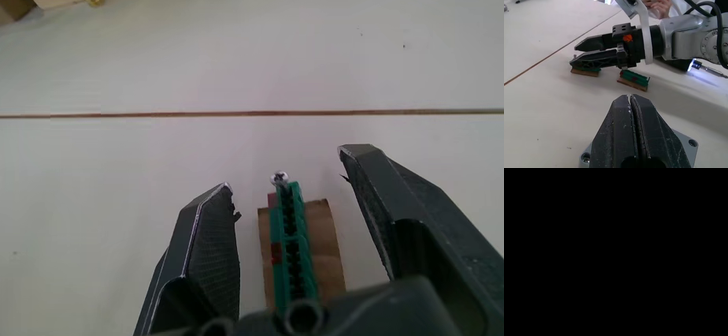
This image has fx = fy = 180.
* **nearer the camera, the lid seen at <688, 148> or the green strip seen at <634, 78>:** the lid
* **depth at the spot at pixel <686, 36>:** 25 centimeters
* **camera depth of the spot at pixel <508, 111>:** 21 centimeters
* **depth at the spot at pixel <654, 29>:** 27 centimeters
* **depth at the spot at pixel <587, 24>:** 46 centimeters
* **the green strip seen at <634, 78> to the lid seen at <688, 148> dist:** 16 centimeters
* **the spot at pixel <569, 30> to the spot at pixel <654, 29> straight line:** 22 centimeters
